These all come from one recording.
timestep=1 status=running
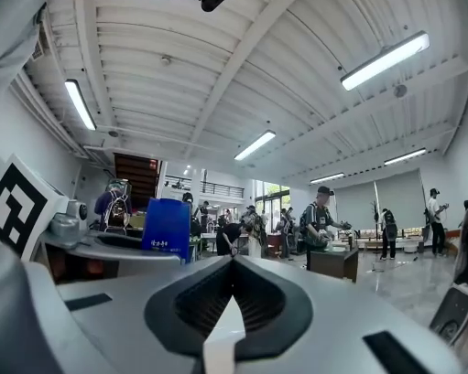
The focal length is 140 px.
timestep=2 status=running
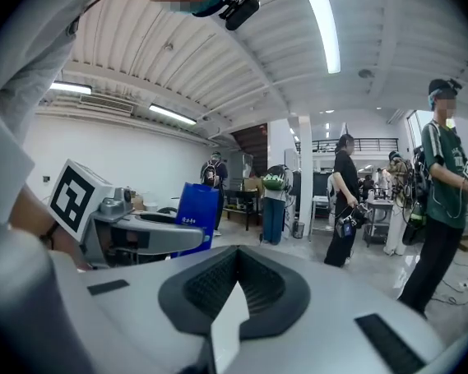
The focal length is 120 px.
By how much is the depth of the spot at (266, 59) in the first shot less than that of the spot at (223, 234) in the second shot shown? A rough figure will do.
1.2 m
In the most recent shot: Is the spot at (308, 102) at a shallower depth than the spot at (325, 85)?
No
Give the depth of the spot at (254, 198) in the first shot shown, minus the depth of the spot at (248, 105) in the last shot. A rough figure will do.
3.2 m
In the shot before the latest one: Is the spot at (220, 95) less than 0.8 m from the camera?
No
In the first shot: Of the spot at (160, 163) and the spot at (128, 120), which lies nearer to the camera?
The spot at (128, 120)
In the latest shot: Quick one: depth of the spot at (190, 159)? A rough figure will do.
~4.3 m
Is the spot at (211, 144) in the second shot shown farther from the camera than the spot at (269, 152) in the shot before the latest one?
Yes
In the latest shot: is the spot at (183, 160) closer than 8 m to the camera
Yes
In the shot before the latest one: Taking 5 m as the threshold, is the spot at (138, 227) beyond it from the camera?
No
